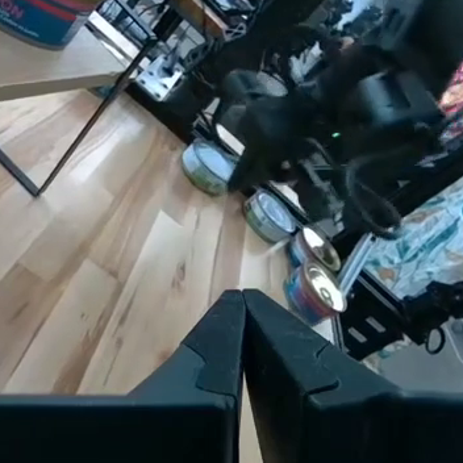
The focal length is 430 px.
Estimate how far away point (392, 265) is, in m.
3.067
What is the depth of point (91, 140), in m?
0.504
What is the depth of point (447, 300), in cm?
78.7
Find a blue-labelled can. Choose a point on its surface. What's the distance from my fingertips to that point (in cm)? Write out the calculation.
Where the fingertips would meet: pixel (246, 311), depth ≈ 11.0 cm
Blue-labelled can: pixel (313, 293), depth ≈ 56.9 cm
Ahead = object depth - fingertip depth = 56.9 - 11.0 = 45.9 cm
Right of the fingertips ≈ 13.3 cm
Down from the fingertips ≈ 5.7 cm
Total distance = sqrt(ahead^2 + right^2 + down^2) = sqrt(45.9^2 + 13.3^2 + 5.7^2) = 48.1 cm
